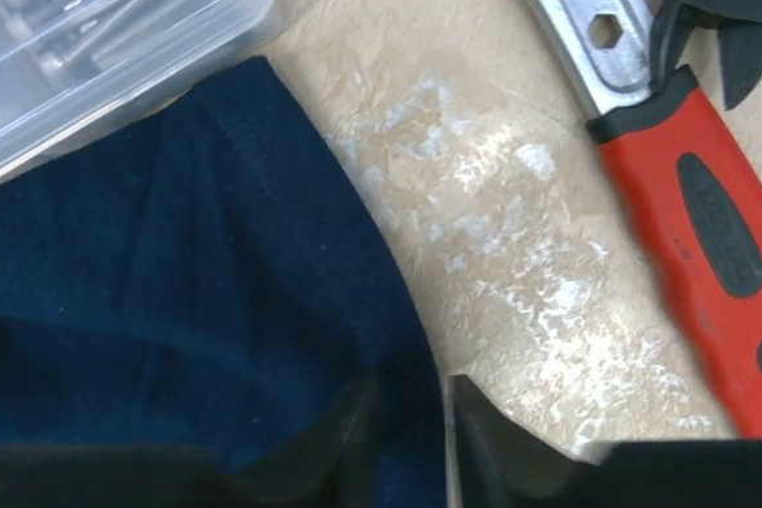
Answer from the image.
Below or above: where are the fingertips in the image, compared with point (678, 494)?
above

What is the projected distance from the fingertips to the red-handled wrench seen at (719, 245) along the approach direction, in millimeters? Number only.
22

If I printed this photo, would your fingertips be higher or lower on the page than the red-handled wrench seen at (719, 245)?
lower

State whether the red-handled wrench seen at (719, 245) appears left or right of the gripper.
right

